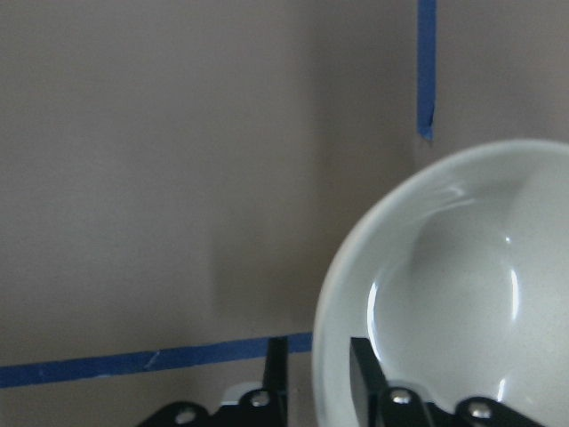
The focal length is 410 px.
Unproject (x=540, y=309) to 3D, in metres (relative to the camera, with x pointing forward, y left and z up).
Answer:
(0.203, -0.125, -0.046)

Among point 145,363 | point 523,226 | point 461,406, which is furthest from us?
point 523,226

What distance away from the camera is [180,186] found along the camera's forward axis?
18.6 cm

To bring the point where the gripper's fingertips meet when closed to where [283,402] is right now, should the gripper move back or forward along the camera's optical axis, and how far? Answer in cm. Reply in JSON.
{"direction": "back", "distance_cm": 3.5}

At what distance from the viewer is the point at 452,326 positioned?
0.686 ft

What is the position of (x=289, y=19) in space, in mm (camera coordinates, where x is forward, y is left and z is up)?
(186, -1, 89)

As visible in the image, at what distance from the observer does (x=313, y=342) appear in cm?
20.6

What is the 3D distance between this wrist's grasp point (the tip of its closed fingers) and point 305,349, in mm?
47

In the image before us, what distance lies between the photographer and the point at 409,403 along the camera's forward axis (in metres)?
0.109

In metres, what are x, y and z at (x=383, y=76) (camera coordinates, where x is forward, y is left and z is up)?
(0.198, -0.046, 0.066)

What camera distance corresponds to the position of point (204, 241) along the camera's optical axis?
19.1cm

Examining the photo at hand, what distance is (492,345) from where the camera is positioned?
208mm

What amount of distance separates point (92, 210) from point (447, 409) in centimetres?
19.4

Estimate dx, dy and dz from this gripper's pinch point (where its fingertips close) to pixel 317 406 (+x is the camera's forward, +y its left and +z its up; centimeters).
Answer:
(0.7, 0.0, -2.0)

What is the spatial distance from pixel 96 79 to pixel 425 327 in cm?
19.1

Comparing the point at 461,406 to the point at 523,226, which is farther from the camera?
the point at 523,226

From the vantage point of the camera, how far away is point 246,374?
0.661ft

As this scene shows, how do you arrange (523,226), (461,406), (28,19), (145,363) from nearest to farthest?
1. (461,406)
2. (28,19)
3. (145,363)
4. (523,226)

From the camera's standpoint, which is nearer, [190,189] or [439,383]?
[190,189]

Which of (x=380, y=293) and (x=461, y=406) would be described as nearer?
(x=461, y=406)

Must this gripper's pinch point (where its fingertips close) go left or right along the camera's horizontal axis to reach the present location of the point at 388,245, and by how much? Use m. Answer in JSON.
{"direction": "right", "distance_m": 0.037}

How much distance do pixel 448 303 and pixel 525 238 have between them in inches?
2.06

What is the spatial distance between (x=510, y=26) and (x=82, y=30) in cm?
20.2

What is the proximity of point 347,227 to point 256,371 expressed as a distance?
0.084 m

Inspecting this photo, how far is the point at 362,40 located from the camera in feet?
0.635

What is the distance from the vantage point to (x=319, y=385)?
6.66 inches
